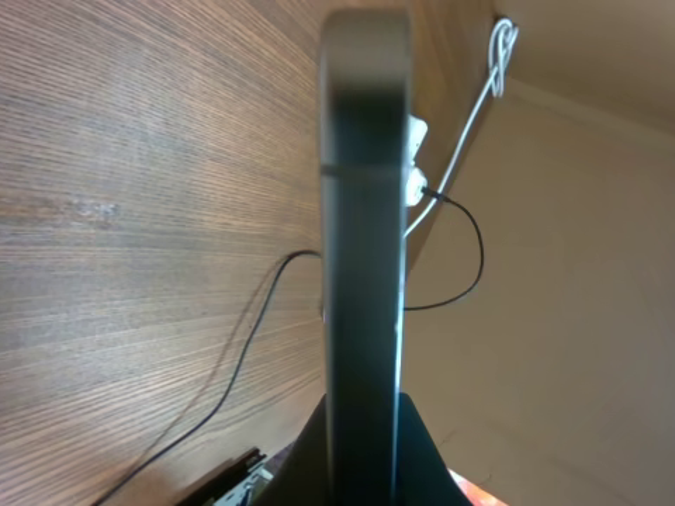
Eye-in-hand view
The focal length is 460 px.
- checking depth order, pixel (34, 363) or pixel (443, 182) nearer the camera?
= pixel (34, 363)
- checking depth order, pixel (438, 218) or pixel (214, 301) nearer the camera?
= pixel (214, 301)
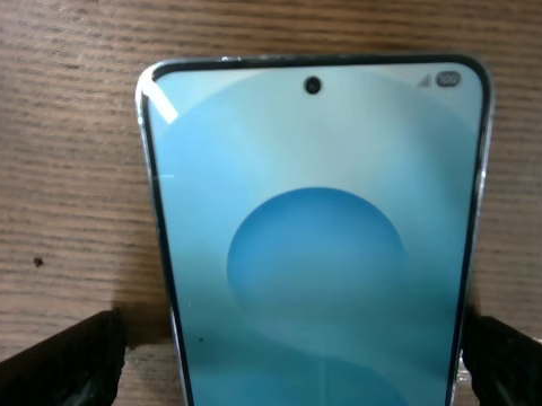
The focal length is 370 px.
- checking depth order, pixel (507, 267) or pixel (532, 367) nearer the camera?
= pixel (532, 367)
